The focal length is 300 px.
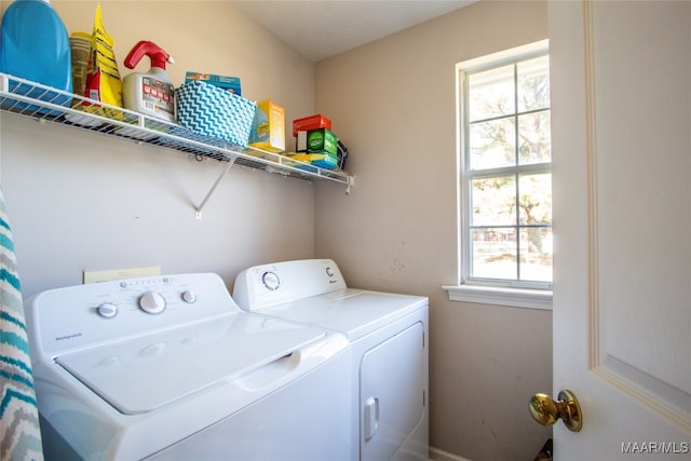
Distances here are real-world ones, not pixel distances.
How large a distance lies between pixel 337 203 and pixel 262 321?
1151mm

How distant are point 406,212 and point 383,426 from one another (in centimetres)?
114

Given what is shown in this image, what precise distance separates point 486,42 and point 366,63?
0.75 metres

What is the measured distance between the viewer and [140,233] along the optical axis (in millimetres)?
1308

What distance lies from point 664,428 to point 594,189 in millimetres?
354

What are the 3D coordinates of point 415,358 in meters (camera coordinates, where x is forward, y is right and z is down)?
(1.53, 0.35, 0.65)

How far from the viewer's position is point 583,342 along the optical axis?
1.89 feet

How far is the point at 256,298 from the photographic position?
1405mm

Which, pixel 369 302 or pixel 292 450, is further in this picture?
pixel 369 302

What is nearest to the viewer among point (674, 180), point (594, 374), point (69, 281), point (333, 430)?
point (674, 180)

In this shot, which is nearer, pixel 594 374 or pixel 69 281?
pixel 594 374

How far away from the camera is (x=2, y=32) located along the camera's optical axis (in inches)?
32.2

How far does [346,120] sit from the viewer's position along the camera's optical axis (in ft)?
7.02

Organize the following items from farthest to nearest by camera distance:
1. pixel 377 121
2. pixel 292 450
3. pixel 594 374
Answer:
pixel 377 121
pixel 292 450
pixel 594 374

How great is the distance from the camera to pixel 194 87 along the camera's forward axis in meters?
1.07

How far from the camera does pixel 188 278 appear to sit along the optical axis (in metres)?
1.21

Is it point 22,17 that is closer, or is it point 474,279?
point 22,17

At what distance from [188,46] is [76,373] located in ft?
4.82

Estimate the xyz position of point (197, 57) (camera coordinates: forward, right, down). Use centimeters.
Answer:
(153, -75, -87)

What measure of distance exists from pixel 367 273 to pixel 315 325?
0.94 metres

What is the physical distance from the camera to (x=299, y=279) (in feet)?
5.57

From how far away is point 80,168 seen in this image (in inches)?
45.0

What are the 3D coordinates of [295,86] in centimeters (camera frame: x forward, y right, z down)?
(213, -35, -101)
